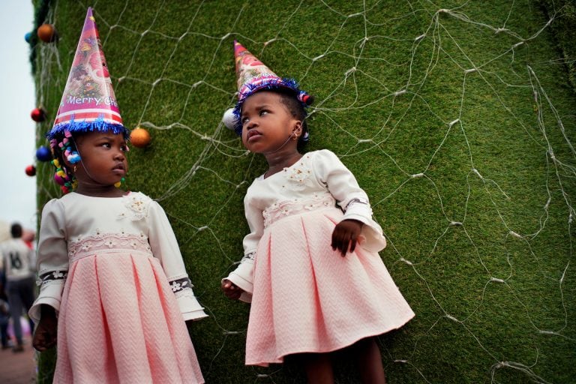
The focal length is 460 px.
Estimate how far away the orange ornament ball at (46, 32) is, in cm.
207.3
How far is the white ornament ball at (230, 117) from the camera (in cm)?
149.0
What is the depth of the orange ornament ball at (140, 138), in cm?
170.2
